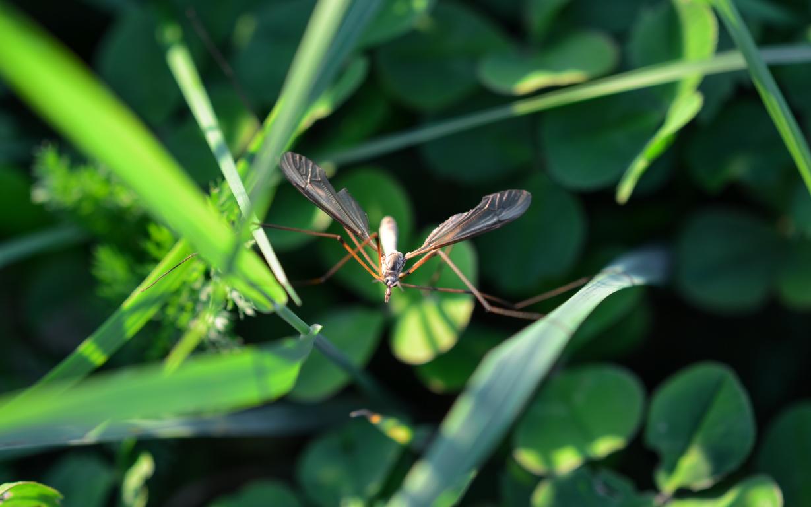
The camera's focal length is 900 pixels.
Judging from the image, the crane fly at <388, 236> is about 5 cm long.
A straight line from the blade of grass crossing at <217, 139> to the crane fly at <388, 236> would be 3 cm long.
